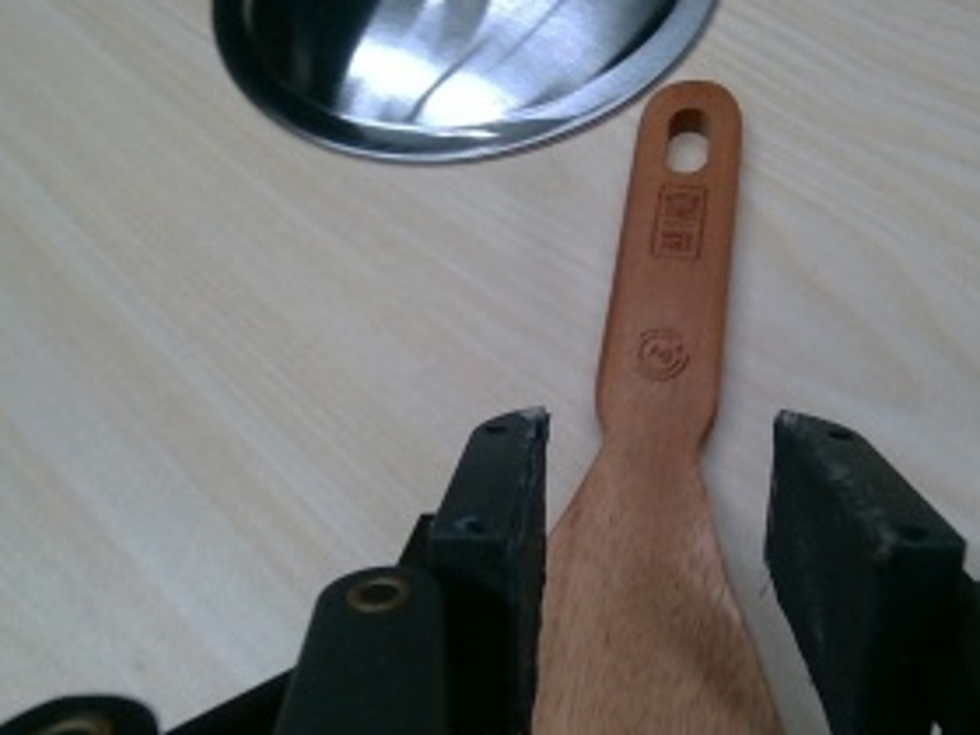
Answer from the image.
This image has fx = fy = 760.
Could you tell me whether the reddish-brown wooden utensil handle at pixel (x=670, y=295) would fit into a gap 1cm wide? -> No
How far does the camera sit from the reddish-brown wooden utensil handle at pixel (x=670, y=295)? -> The camera sees the reddish-brown wooden utensil handle at pixel (x=670, y=295) at a depth of 16.5cm.
